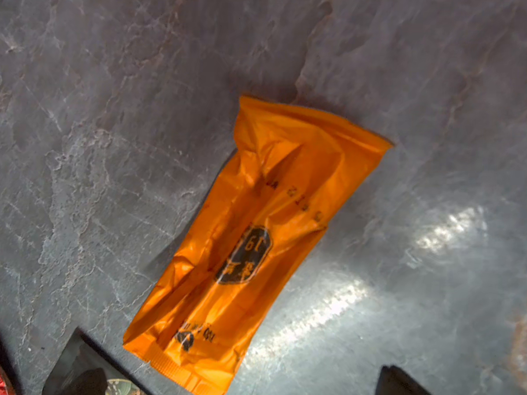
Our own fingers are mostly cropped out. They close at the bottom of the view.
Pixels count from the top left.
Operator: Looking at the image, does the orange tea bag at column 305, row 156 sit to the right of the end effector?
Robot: Yes.
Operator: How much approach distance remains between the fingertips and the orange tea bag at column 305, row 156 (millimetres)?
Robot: 42 mm.
